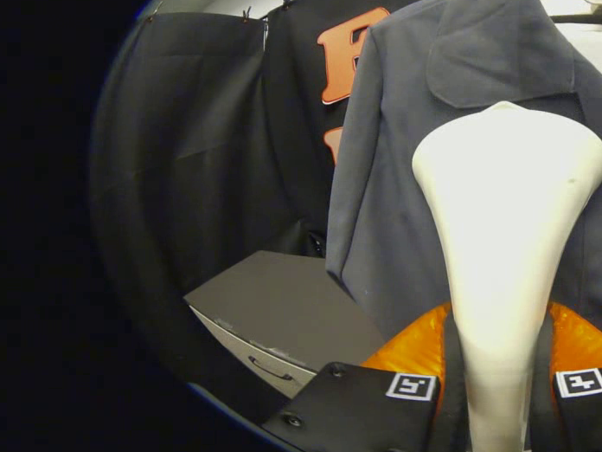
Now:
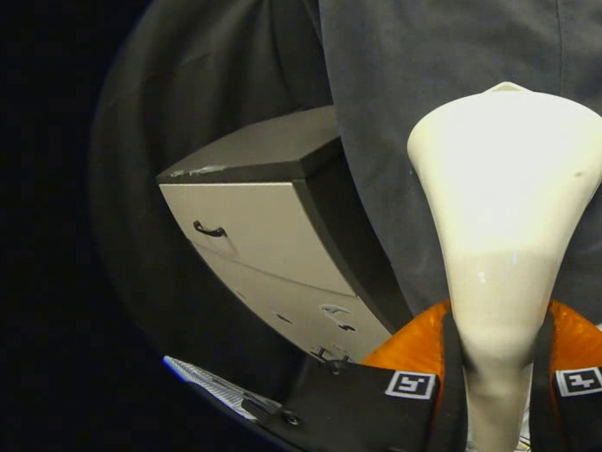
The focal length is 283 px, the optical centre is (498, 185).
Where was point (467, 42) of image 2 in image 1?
hidden
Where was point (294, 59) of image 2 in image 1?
[293, 161]
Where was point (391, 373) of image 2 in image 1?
on the gripper
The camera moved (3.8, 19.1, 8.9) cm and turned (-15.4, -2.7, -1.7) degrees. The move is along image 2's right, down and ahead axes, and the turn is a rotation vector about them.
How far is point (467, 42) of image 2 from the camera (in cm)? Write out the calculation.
Match in image 1: hidden, so can't triangulate
Depth ≈ 13.5 cm
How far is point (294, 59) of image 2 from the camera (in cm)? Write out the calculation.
Match in image 1: (293, 161)
Lens distortion: too large to triangulate
Depth ≈ 77.1 cm
